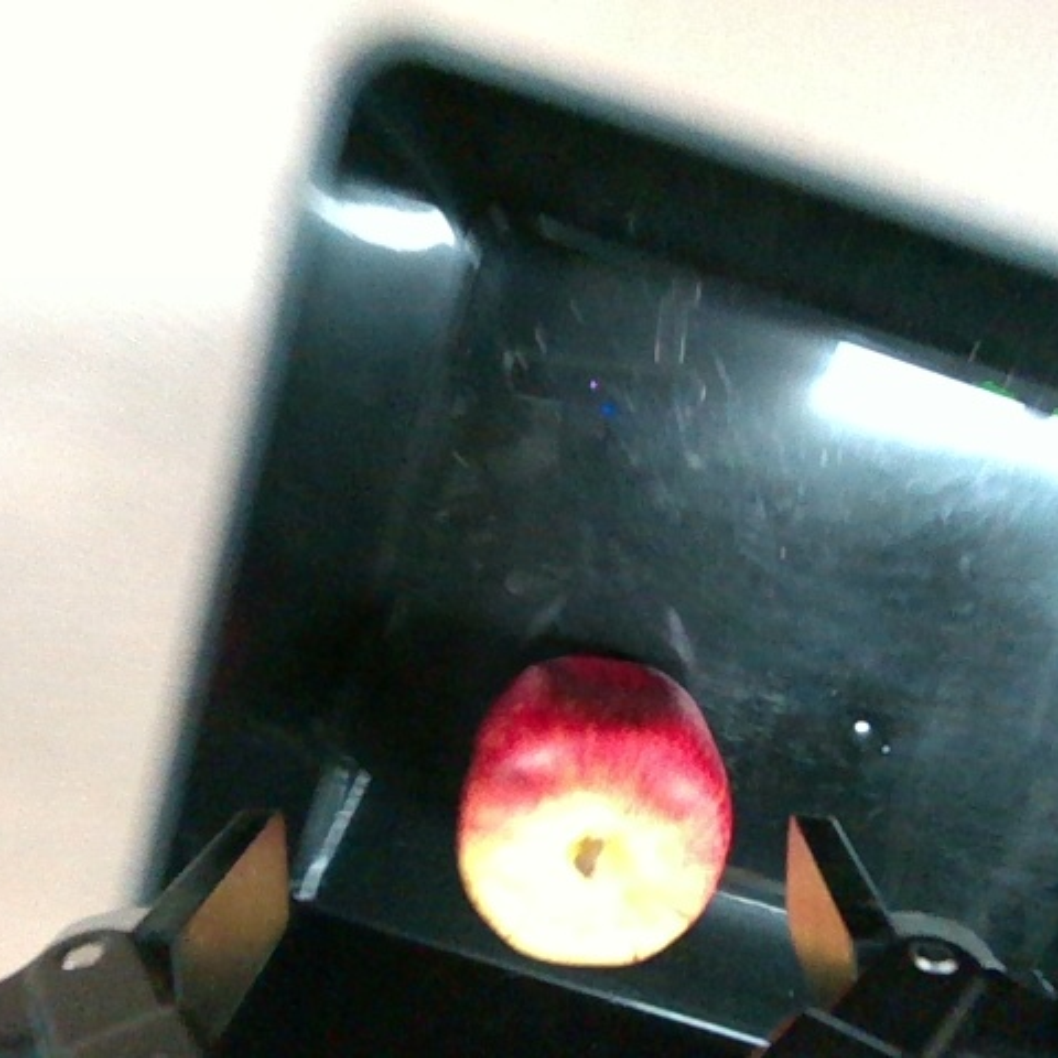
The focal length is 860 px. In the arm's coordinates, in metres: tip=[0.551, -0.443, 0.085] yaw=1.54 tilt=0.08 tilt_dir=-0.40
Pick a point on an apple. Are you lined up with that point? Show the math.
Apple: at (596, 794)
Spot straight below the gripper: (546, 806)
Offset right in the image ≈ 0.011 m
Offset up in the image ≈ 0.002 m
Image right, in the arm's axes = (cos(yaw), sin(yaw)) = (cos(1.54), sin(1.54)) = (0.031, 1.000)
Image up, in the arm's axes = (-sin(yaw), cos(yaw)) = (-1.000, 0.031)
Move = offset right · image right + offset up · image up = 0.011 · (0.031, 1.000) + 0.002 · (-1.000, 0.031) = (-0.002, 0.011) m
Target = tip + move = (0.551, -0.443) + (-0.002, 0.011) = (0.549, -0.432) m
Distance to move = √((-0.002)² + 0.011²) = 0.011 m
Lined up (within 0.02 m)? 0.011 < 0.02, so yes
